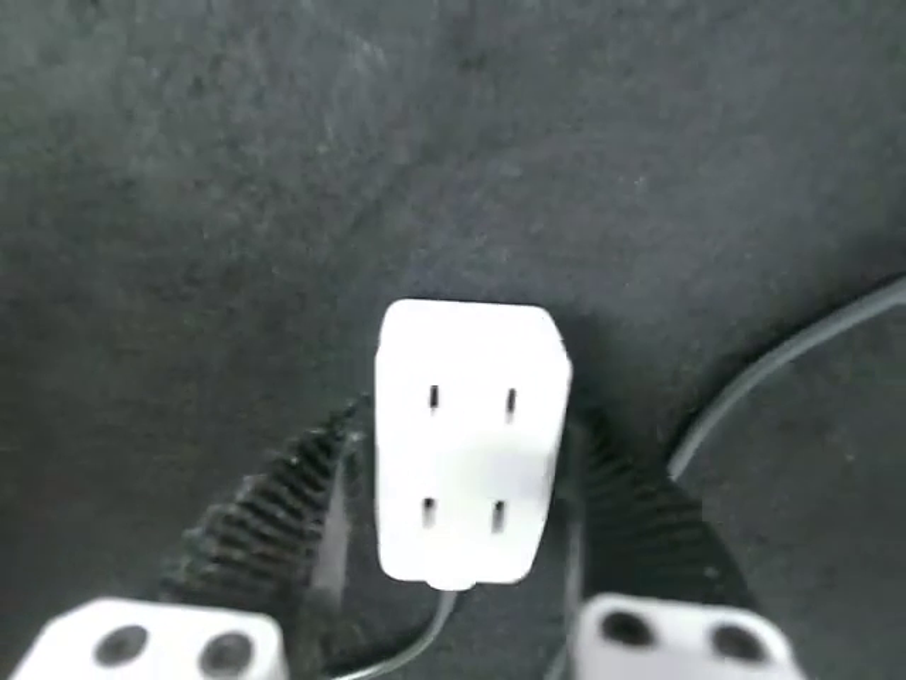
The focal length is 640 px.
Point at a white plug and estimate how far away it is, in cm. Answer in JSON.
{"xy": [473, 376], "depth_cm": 10.2}
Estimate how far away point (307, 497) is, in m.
0.096
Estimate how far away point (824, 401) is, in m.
0.122
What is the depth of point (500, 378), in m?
0.103
